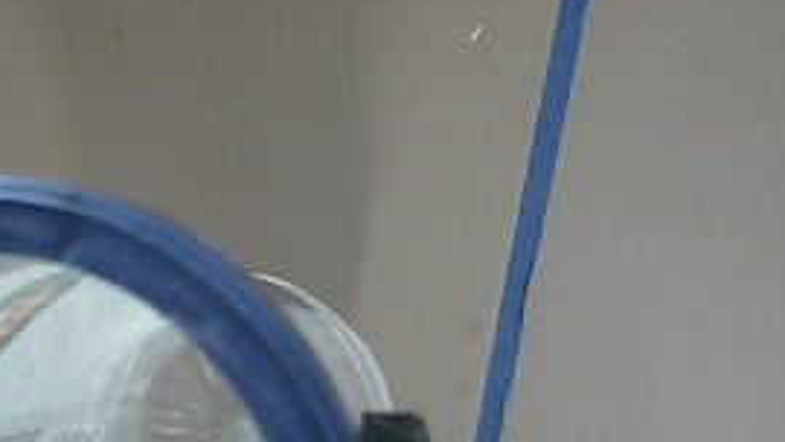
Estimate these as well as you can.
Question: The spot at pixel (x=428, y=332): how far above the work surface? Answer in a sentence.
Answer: It's 0.0 centimetres up.

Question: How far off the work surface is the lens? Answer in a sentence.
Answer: It's 33.4 centimetres up.

